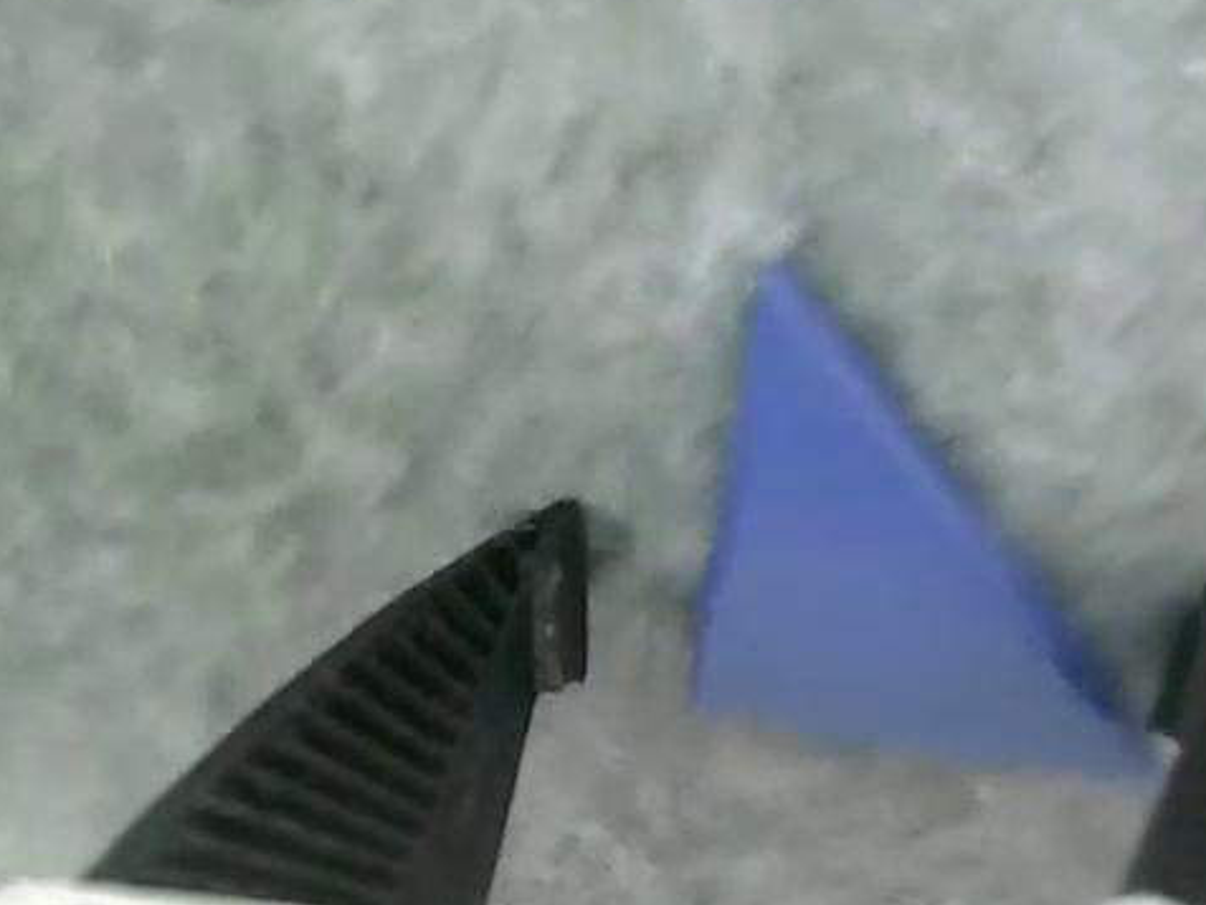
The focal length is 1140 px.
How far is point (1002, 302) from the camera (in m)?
0.104
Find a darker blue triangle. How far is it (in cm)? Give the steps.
Position in the image: (875, 619)
Edges: (709, 712), (973, 510)
Size in pixels = √((973 − 709)² + (712 − 510)²) = 332 px
True size ≈ 3.5 cm
Depth = focal length × true size ÷ size in pixels = 1140 × 3.5 ÷ 332 = 12.0 cm
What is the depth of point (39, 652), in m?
0.128
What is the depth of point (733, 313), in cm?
10.7
